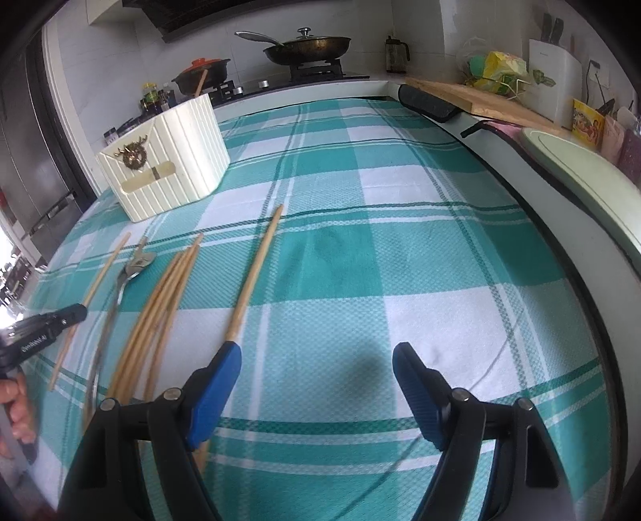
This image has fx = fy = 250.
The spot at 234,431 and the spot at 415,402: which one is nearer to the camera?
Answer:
The spot at 415,402 is closer.
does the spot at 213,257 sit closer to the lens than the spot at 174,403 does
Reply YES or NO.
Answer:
NO
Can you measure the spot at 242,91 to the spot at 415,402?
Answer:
Just about 901mm.
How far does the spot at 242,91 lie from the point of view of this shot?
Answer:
It's roughly 620mm from the lens.
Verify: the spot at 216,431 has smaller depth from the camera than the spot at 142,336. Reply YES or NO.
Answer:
YES
